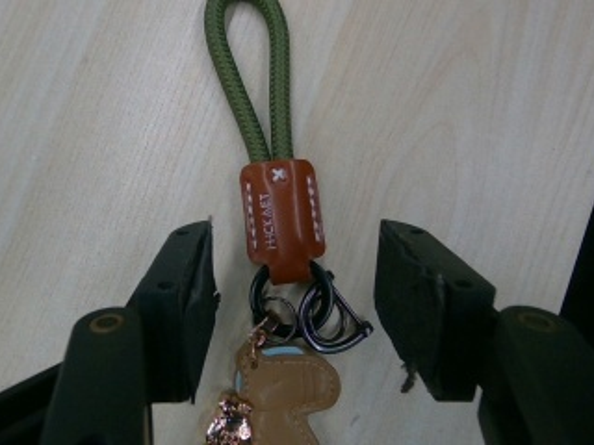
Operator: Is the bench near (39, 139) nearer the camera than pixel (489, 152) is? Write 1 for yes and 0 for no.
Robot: 1
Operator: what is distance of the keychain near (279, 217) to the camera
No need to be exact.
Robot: I'd say 127 millimetres.
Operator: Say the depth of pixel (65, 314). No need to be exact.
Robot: The depth is 125 millimetres.
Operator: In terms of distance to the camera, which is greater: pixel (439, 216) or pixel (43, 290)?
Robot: Farther: pixel (439, 216)
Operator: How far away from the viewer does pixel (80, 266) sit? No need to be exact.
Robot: Looks like 127 millimetres.
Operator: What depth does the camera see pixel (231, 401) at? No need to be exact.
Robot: Around 129 millimetres.
